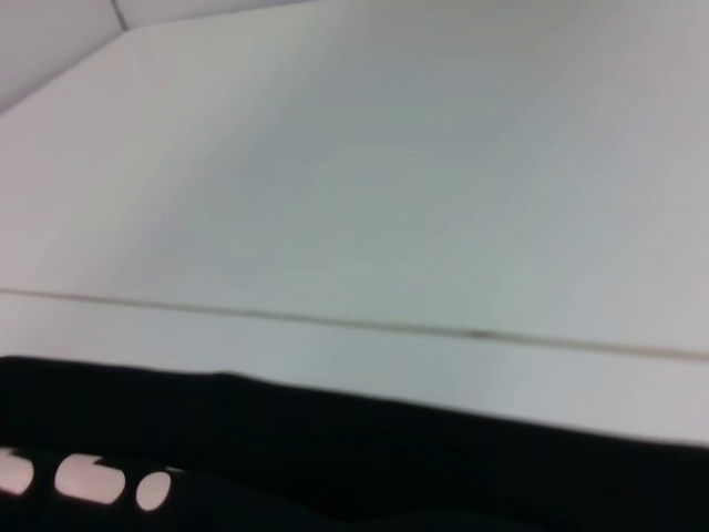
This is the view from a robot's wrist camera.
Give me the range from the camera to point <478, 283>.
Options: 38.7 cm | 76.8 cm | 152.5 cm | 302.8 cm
38.7 cm

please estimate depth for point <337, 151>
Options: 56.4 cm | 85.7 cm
56.4 cm

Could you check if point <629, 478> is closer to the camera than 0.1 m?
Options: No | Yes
No

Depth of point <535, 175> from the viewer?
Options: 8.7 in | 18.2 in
18.2 in

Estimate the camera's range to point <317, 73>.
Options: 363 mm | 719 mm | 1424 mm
719 mm

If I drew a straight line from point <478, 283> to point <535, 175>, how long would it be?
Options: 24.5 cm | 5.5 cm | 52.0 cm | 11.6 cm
11.6 cm

